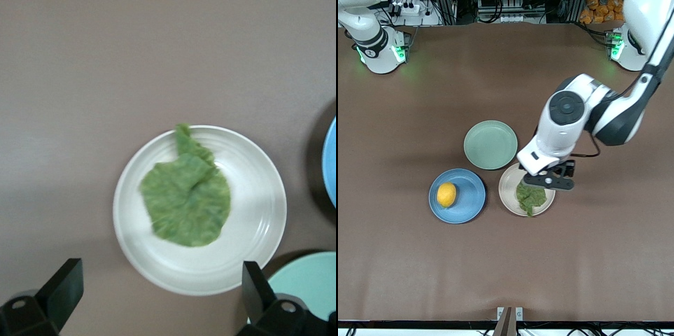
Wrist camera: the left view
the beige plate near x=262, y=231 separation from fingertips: 193 mm
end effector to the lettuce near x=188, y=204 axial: 157 mm
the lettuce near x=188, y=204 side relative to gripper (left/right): right
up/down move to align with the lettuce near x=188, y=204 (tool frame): up by 9 mm
